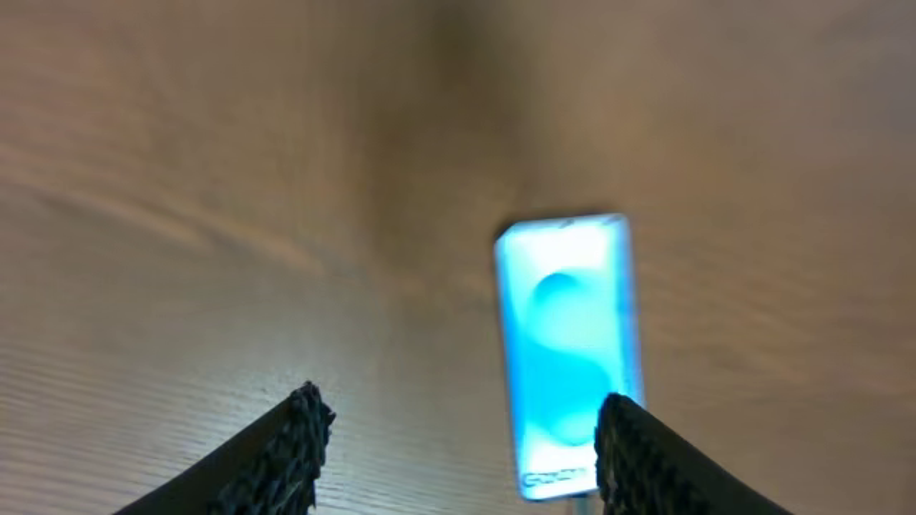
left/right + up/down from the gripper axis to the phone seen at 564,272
6.1 cm to the right, 5.7 cm down.

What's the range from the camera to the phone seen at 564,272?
27.5 cm.

